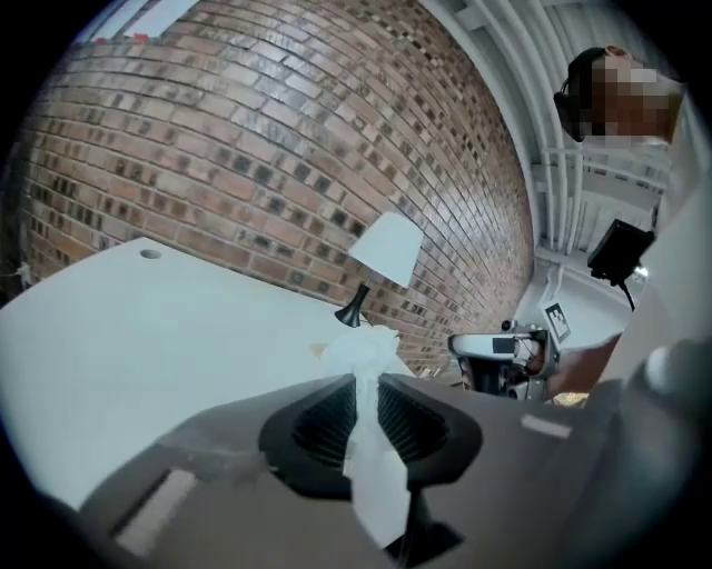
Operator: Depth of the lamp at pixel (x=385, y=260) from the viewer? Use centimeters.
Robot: approximately 43.2 cm
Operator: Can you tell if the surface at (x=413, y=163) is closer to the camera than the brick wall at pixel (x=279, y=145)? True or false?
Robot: false
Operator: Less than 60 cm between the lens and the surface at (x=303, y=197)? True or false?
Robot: true
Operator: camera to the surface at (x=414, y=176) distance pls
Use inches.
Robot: approximately 22.7 in
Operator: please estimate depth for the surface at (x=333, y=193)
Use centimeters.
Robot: approximately 48.4 cm
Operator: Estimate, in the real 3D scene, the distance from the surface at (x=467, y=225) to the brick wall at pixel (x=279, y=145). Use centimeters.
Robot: approximately 96.1 cm
